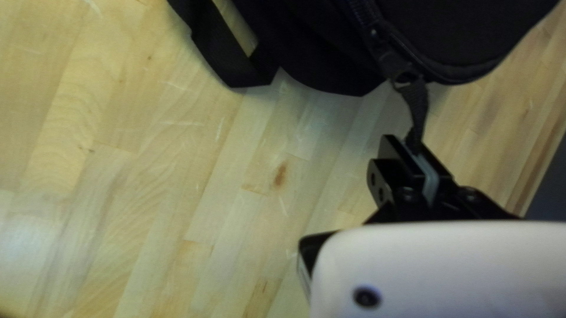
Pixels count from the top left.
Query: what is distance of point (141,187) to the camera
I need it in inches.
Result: 8.8 in
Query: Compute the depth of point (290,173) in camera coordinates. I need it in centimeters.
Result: 27.9 cm
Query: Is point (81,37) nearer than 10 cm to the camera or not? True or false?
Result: false
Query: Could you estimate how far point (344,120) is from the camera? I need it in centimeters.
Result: 29.2 cm
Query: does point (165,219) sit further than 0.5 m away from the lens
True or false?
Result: false
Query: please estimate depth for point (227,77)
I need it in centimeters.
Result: 22.7 cm
